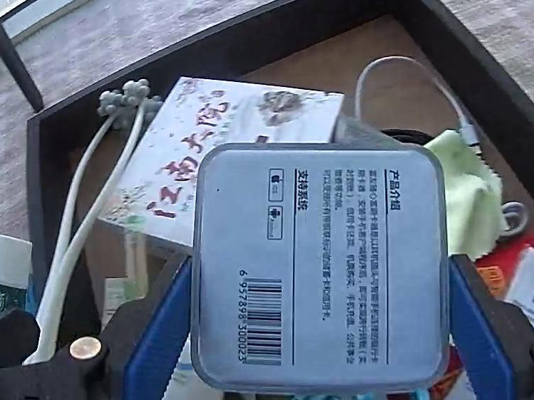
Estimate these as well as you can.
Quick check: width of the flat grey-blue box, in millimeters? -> approx. 68 millimetres
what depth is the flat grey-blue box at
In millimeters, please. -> approx. 109 millimetres
